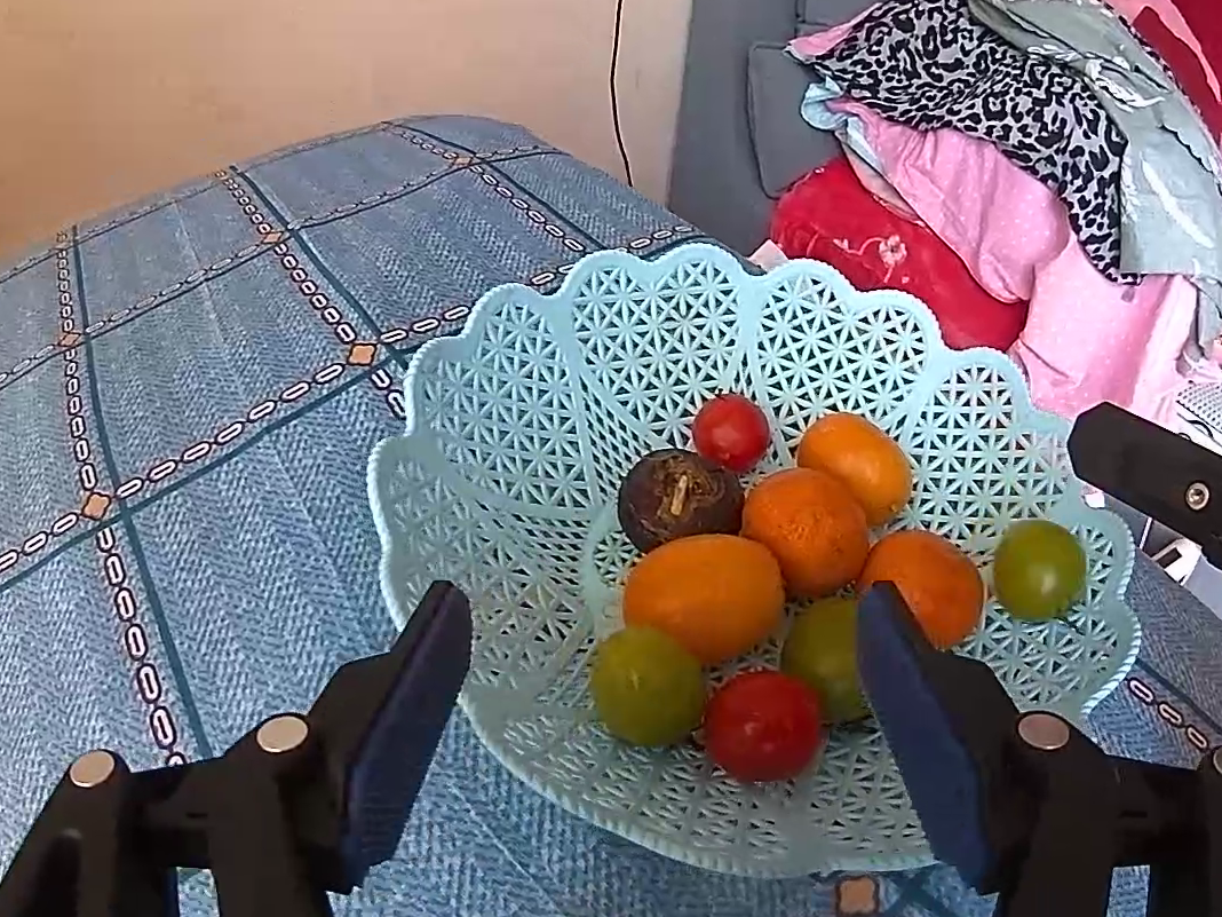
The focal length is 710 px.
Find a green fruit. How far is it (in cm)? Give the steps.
Pixel: (642, 679)
Opposite edges: (589, 686), (704, 686)
Apparent size = 704 − 589 = 115 px
True size ≈ 2.7 cm
Depth = focal length × true size / apparent size = 710 × 2.7 / 115 = 16.7 cm
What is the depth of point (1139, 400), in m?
0.94
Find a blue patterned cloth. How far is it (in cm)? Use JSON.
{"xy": [64, 514], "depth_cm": 19.6}
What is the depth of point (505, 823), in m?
0.16
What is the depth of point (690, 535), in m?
0.20
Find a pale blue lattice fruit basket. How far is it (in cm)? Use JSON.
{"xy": [534, 411], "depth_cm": 23.2}
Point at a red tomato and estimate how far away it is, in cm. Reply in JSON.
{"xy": [763, 726], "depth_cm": 15.2}
